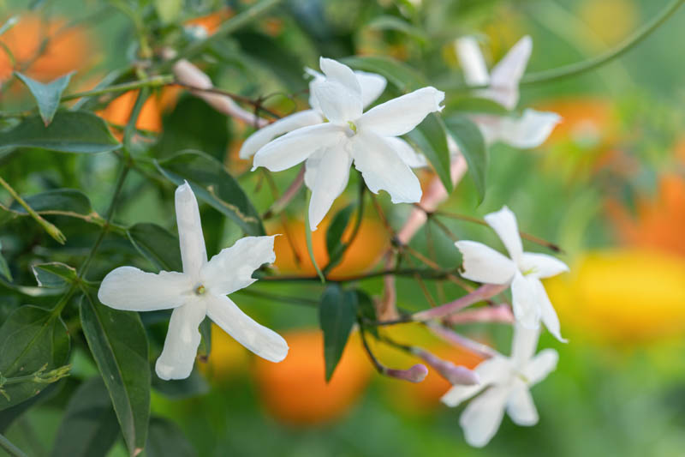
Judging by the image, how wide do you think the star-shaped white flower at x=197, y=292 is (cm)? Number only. 3.6
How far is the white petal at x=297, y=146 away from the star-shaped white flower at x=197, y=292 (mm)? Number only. 34
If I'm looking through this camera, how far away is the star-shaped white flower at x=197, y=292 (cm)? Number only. 20.5
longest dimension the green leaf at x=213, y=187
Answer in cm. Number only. 2.6
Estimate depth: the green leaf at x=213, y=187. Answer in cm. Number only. 22.8
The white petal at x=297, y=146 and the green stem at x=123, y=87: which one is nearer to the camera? white petal
